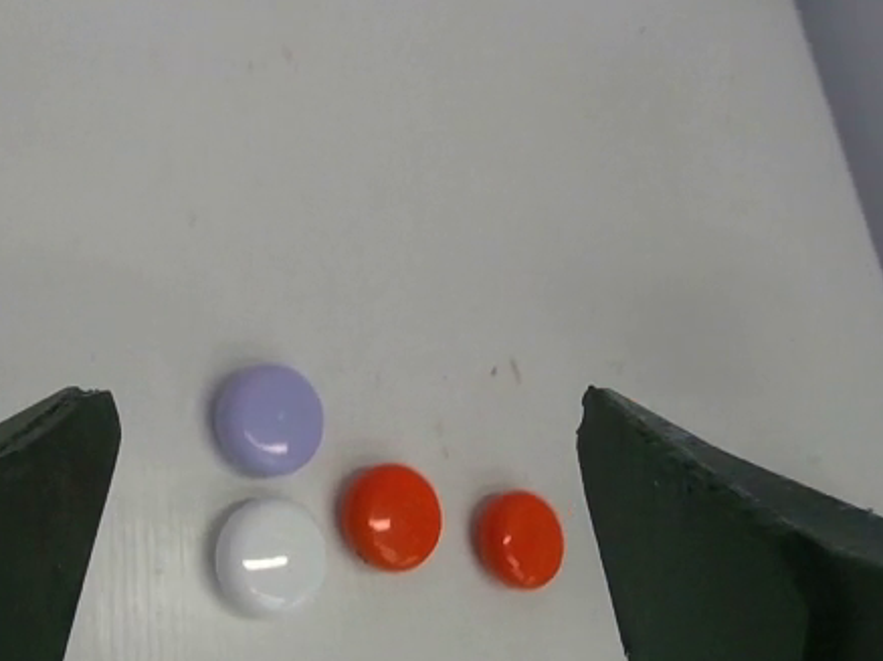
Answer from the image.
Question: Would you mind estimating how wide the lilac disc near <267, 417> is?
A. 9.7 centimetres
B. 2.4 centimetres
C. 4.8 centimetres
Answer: C

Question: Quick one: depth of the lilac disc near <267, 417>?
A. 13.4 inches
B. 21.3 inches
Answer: A

